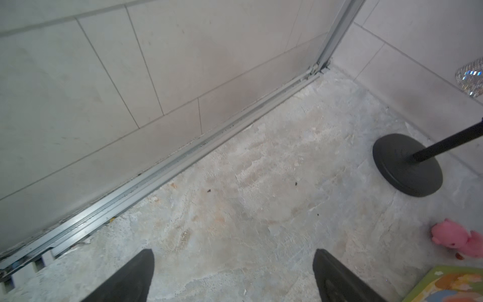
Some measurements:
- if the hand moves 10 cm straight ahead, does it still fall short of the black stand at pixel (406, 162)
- yes
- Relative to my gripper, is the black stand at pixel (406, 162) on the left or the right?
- right
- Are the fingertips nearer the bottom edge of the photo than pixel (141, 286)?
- no
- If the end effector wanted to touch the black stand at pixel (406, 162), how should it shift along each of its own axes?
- right: 29.4 cm, down: 4.9 cm, forward: 19.1 cm
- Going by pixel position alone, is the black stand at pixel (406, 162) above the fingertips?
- yes
